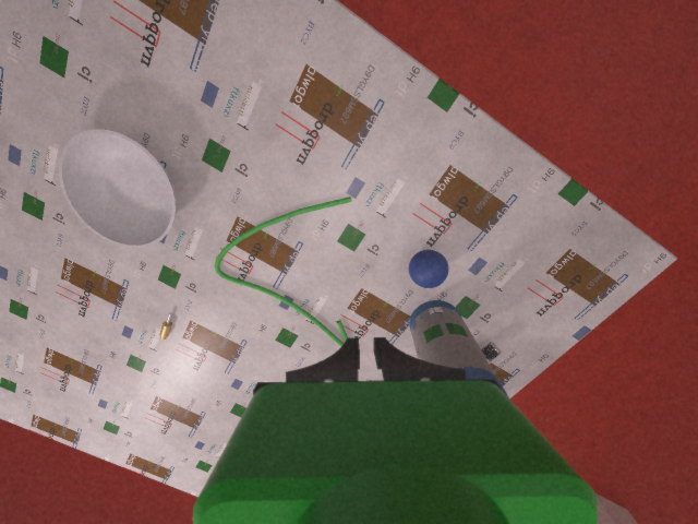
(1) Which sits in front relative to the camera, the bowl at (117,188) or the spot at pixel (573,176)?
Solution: The bowl at (117,188).
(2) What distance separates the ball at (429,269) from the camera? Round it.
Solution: 26 cm.
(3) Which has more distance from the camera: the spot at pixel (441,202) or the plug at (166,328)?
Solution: The plug at (166,328).
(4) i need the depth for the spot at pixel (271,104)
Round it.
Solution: 25 cm.
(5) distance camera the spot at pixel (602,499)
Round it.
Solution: 167 cm.
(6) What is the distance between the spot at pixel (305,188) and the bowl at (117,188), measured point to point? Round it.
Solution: 20 cm.
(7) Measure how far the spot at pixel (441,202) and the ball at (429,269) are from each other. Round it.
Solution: 7 cm.
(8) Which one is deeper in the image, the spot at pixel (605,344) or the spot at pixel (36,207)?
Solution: The spot at pixel (605,344).
